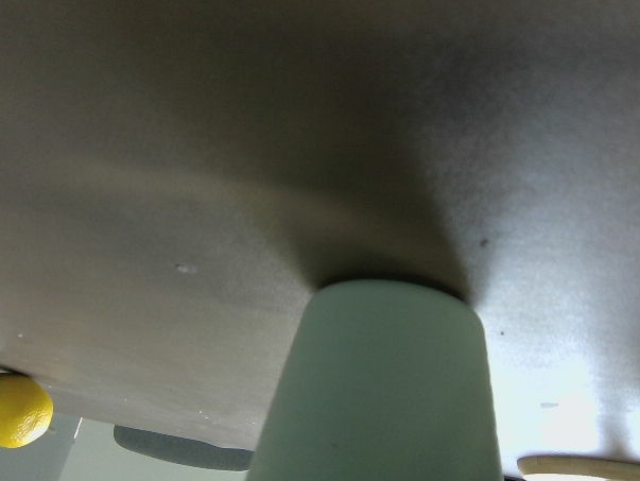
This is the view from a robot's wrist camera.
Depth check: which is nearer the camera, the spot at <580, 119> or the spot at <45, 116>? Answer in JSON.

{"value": "spot at <580, 119>"}

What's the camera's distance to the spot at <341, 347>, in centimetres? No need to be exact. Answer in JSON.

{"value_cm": 13}

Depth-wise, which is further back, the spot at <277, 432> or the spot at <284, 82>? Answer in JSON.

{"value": "spot at <277, 432>"}

